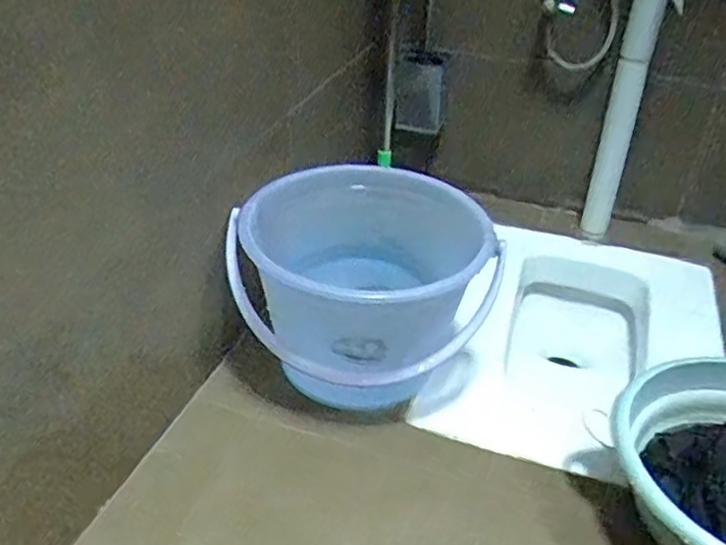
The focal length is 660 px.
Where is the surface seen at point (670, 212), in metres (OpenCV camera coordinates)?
(0.539, -0.106, 1.155)

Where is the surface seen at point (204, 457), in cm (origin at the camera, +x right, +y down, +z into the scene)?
(-18.6, 21.7, 77.4)

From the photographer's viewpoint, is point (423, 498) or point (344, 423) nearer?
point (423, 498)

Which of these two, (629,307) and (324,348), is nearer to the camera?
(324,348)

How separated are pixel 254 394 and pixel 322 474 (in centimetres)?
14.1

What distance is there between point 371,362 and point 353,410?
4.13 inches

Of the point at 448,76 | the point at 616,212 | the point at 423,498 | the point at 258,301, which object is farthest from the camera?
the point at 616,212

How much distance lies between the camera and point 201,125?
2.644 ft

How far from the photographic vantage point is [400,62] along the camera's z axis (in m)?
1.076

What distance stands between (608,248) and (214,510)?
767 mm

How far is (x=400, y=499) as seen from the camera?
0.743 metres

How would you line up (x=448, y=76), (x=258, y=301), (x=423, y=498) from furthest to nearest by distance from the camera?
(x=448, y=76) → (x=258, y=301) → (x=423, y=498)

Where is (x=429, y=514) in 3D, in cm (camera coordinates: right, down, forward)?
(7.4, 26.9, 73.3)

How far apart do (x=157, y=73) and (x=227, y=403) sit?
409 millimetres

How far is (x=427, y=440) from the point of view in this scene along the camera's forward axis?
0.812 meters

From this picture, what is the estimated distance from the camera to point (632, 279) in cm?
113.9

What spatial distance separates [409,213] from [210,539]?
0.466m

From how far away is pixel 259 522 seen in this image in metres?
0.720

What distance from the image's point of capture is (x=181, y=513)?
715 mm

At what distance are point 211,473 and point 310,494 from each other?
118 mm

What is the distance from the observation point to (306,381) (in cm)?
83.3

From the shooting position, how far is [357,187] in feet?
2.932
